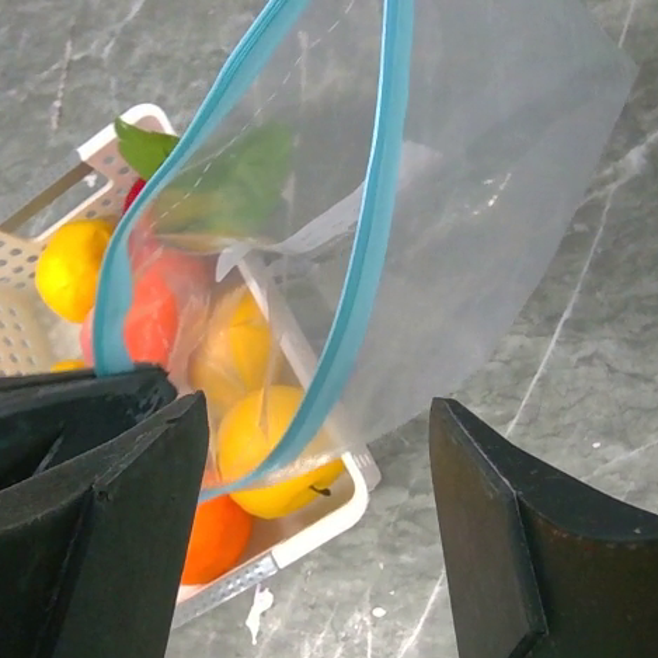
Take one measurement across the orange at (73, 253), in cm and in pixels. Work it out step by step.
Physical size ≈ 6.9 cm
Edges: (57, 315), (82, 220)
Apparent size = sqrt((82 - 57)^2 + (315 - 220)^2) = 98 px
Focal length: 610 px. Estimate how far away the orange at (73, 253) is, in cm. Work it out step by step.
Distance from the camera = focal length * physical size / apparent size = 610 * 6.9 / 98 = 42.9 cm
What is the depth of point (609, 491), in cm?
36.2
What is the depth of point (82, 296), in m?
0.416
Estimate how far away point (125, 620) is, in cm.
9.5
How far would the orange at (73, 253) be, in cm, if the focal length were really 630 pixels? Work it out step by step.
Distance from the camera = focal length * physical size / apparent size = 630 * 6.9 / 98 = 44.4 cm
